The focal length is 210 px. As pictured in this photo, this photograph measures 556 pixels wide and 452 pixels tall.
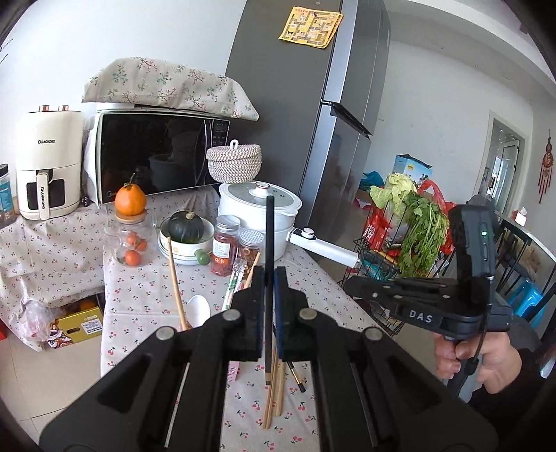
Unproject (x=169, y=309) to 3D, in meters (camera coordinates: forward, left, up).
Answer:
(0.378, 0.205, -0.187)

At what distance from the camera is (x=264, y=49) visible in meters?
0.723

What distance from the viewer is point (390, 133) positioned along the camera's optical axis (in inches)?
95.41

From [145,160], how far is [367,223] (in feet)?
2.280

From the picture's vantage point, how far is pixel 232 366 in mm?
242

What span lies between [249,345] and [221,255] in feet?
1.441

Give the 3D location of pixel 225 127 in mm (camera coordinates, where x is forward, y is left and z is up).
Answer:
(694, 150, 320)

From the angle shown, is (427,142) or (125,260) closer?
(125,260)

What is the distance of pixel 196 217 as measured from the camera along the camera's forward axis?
54.7 centimetres

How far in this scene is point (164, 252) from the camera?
0.493 meters

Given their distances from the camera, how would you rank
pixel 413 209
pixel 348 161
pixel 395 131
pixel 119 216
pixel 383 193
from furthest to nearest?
pixel 395 131, pixel 348 161, pixel 383 193, pixel 413 209, pixel 119 216

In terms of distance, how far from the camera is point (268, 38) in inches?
27.32

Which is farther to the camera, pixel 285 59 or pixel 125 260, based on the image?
pixel 285 59

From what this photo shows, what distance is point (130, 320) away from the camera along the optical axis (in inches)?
12.53

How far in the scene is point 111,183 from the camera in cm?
45.2

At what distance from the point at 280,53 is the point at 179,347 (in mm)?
966

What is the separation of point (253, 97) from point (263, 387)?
97.7cm

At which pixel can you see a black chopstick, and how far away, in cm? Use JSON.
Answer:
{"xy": [269, 236], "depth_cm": 13.5}
